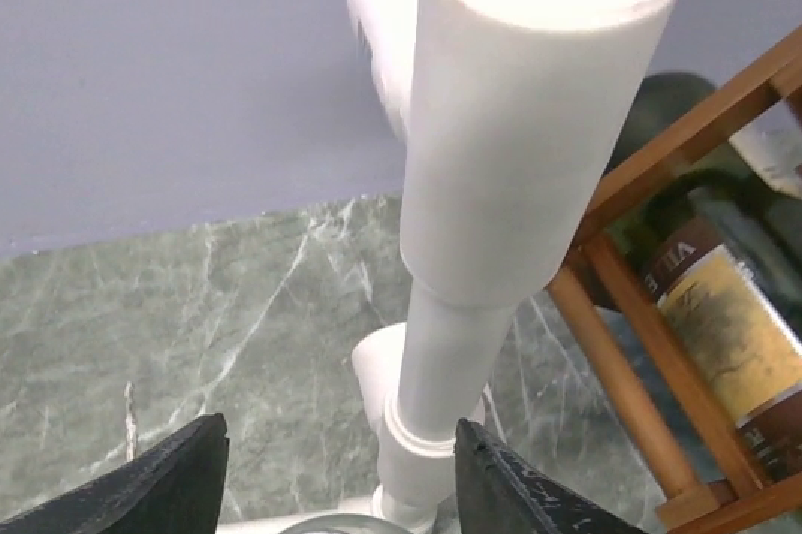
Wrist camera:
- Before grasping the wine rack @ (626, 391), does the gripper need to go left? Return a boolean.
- false
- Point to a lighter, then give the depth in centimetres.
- I don't see any lighter in this image.
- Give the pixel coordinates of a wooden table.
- This image doesn't seem to have a wooden table in it.
